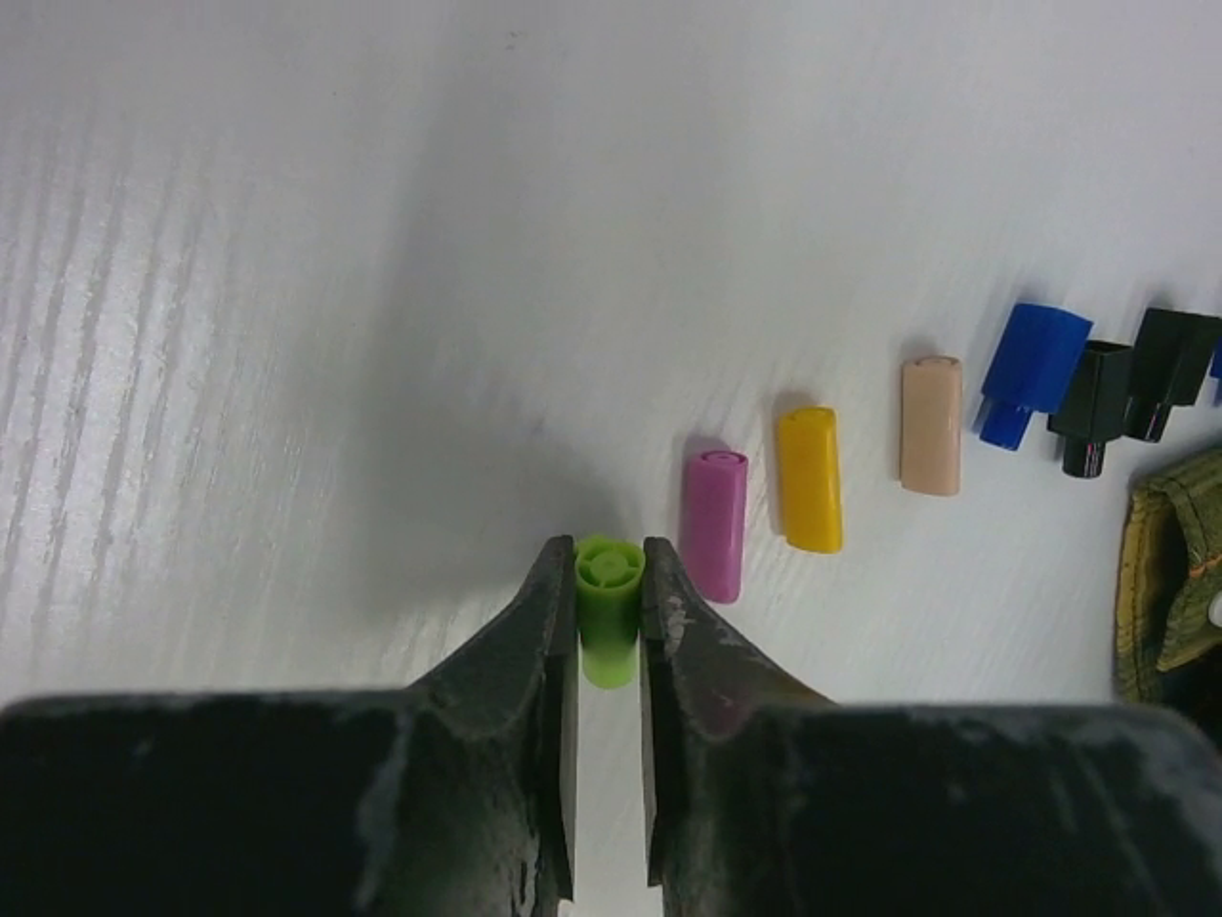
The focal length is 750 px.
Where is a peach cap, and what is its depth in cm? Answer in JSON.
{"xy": [930, 425], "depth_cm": 16.6}
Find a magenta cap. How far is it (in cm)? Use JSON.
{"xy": [715, 520], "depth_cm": 15.2}
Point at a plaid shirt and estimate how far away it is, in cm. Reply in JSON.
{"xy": [1165, 574], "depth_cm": 21.5}
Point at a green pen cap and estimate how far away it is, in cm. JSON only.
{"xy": [611, 602], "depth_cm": 13.0}
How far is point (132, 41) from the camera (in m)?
0.101
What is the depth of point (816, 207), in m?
0.146
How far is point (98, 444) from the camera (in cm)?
11.4
